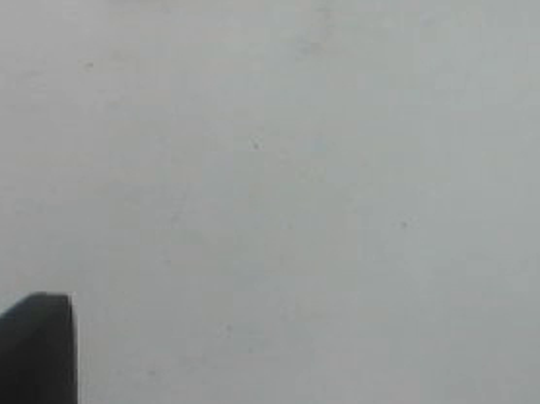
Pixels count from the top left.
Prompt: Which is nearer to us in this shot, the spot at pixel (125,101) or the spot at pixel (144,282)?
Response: spot at pixel (144,282)

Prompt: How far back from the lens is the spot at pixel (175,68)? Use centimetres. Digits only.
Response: 49.3

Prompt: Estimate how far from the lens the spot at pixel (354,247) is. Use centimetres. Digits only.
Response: 42.1

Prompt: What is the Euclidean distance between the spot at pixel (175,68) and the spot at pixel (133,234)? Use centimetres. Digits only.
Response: 10.2

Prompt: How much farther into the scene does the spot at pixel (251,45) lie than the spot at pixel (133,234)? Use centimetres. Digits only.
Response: 6.7

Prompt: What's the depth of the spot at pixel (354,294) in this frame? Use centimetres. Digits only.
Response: 40.6

